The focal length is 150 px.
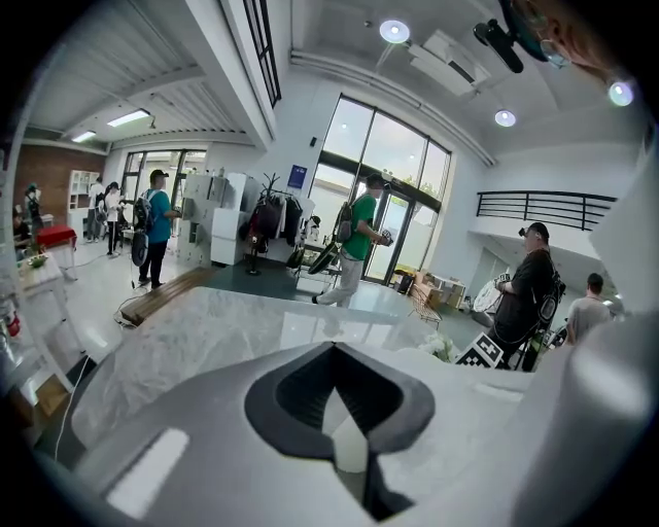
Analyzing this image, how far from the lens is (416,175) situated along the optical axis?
338.2 centimetres

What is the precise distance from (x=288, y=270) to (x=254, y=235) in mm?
1118

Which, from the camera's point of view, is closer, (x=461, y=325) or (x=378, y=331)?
(x=378, y=331)

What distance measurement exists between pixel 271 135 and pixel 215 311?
3.42m

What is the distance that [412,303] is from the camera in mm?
3313

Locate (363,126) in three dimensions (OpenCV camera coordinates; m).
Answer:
(0.774, -3.318, 2.914)

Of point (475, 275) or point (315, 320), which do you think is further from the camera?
point (475, 275)

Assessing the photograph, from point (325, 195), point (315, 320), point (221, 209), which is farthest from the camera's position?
point (325, 195)

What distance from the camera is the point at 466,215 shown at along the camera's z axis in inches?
139.54

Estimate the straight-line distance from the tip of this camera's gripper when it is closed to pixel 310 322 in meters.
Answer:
0.48

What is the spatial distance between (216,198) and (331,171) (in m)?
2.40

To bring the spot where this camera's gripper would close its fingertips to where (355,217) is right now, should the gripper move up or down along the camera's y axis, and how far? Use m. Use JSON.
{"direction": "up", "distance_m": 0.539}

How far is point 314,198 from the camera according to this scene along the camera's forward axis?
322.7 centimetres

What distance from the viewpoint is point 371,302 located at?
2.79 metres

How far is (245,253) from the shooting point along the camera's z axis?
9.901ft

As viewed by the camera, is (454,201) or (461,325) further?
(454,201)

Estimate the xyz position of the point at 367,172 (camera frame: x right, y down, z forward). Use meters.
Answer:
(0.819, -2.141, 3.206)

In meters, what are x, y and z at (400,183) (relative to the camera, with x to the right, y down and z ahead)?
(1.662, -1.986, 3.331)

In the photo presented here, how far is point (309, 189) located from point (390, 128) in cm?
272.0

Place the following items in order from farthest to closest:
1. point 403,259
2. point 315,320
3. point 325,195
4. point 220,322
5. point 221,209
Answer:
1. point 403,259
2. point 325,195
3. point 221,209
4. point 315,320
5. point 220,322

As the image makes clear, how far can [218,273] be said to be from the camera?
2.16 m

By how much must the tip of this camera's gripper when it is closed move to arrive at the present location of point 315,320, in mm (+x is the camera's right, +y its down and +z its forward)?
(-68, 158, 463)

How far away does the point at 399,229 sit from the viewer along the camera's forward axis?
12.151 feet

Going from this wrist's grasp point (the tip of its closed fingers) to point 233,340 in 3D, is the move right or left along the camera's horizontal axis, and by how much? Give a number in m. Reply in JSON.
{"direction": "left", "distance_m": 0.278}

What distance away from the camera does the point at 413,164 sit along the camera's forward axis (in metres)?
3.30

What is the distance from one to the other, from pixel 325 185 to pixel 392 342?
3.40 m

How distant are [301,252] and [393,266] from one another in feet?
7.92
